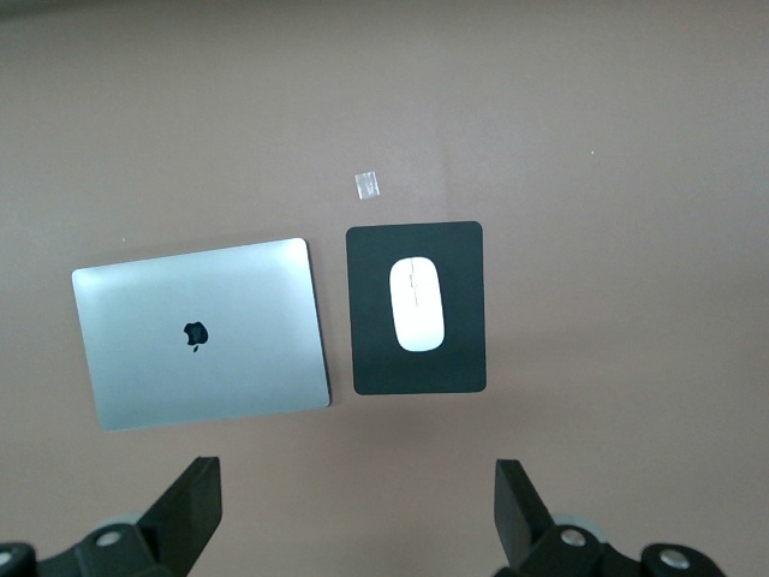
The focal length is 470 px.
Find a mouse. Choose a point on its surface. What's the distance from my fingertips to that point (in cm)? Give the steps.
Where the fingertips would meet: at (359, 469), depth ~ 16.4 cm
Mouse: at (415, 285), depth ~ 55.9 cm
Ahead = object depth - fingertip depth = 55.9 - 16.4 = 39.5 cm
Right of the fingertips ~ 4.2 cm
Down from the fingertips ~ -7.2 cm
Total distance = sqrt(ahead**2 + right**2 + down**2) = sqrt(39.5**2 + 4.2**2 + (-7.2)**2) = 40.4 cm
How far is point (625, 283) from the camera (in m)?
0.546
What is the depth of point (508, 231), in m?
0.549
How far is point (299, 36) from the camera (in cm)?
54.3
